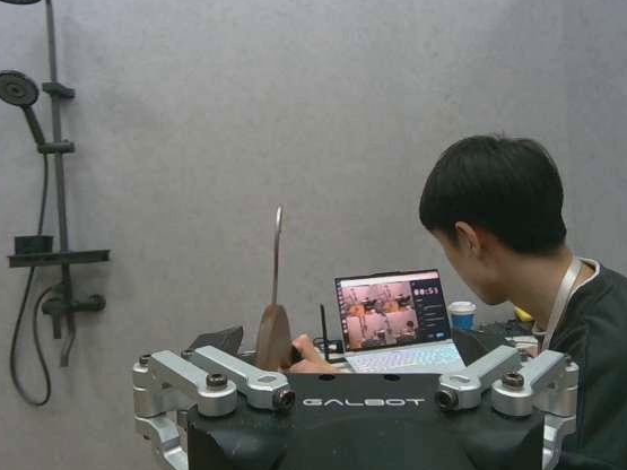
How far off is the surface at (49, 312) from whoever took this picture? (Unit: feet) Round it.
5 ft
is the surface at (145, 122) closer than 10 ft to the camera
yes
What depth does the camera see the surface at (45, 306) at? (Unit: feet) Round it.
5 ft
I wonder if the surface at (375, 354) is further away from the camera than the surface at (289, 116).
no
